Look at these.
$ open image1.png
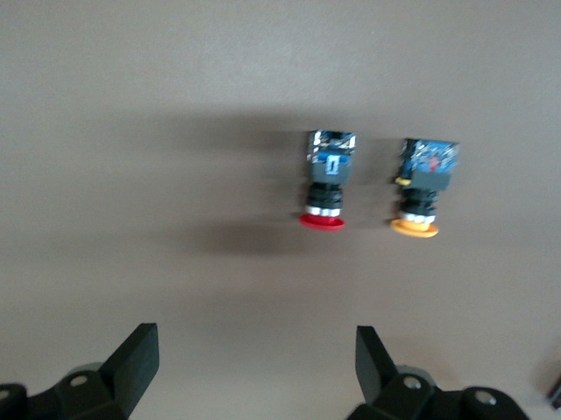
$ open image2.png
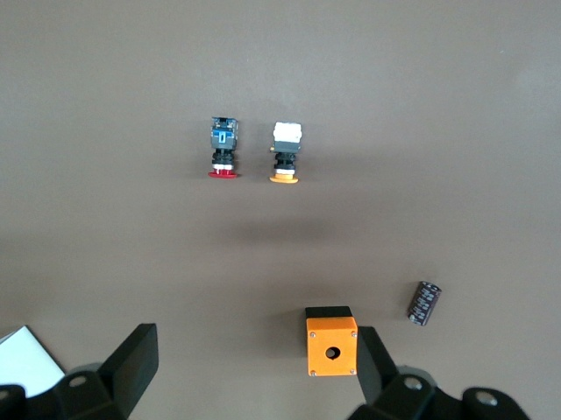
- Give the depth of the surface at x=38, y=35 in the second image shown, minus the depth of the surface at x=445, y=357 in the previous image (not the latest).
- 67 millimeters
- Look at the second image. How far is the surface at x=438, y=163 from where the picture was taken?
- 478 millimeters
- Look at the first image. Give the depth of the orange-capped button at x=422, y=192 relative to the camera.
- 279 millimeters
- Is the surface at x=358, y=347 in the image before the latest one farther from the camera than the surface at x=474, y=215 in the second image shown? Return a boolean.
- false
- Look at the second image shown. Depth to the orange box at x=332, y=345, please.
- 486 millimeters
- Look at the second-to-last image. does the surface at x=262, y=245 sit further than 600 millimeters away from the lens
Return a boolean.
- false
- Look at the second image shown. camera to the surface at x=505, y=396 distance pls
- 98 millimeters
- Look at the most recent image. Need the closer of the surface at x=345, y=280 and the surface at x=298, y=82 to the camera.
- the surface at x=298, y=82
